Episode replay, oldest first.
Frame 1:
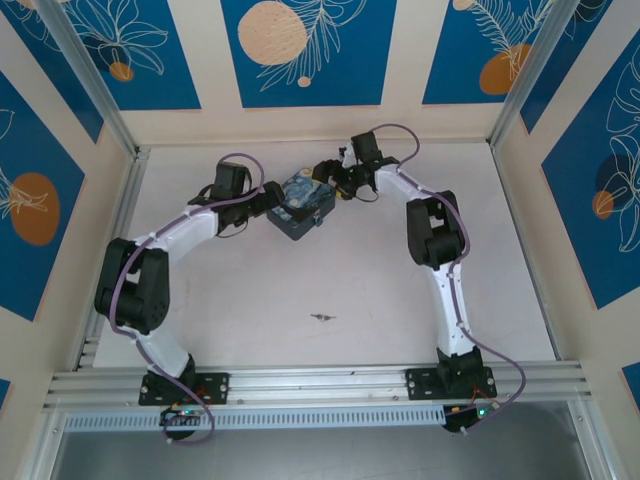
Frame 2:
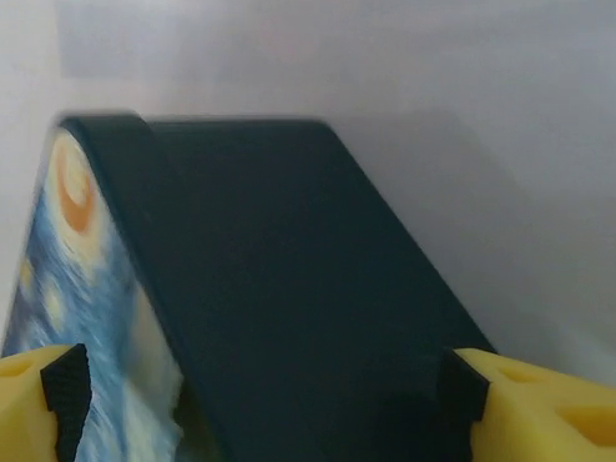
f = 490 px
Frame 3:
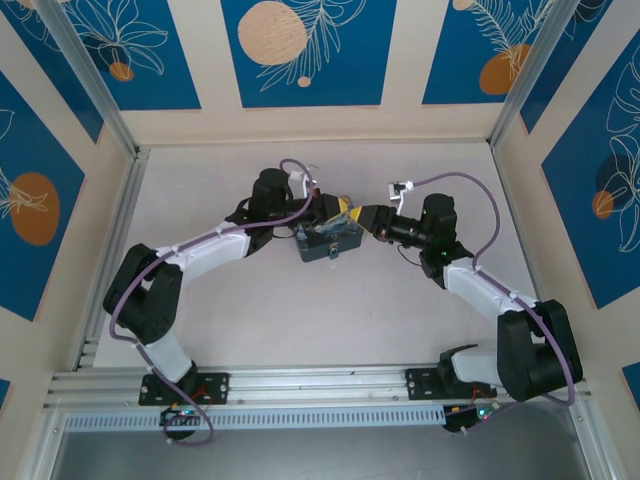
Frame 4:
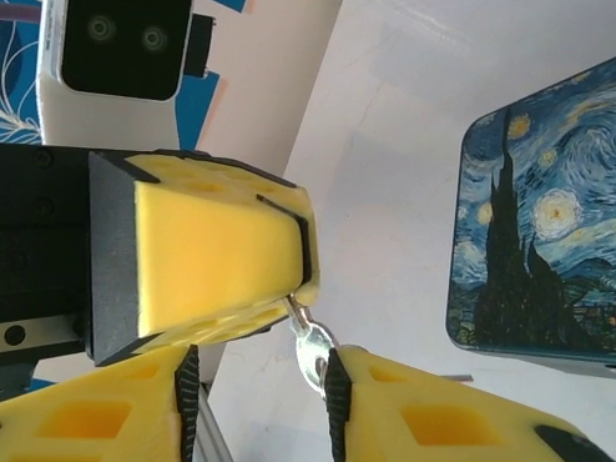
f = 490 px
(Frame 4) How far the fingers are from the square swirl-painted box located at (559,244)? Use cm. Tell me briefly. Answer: Approximately 17.2 cm.
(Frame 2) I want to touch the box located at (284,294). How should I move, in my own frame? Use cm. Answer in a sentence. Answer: The box located at (284,294) is 0.4 cm to the right, 1.1 cm up and 0.9 cm forward.
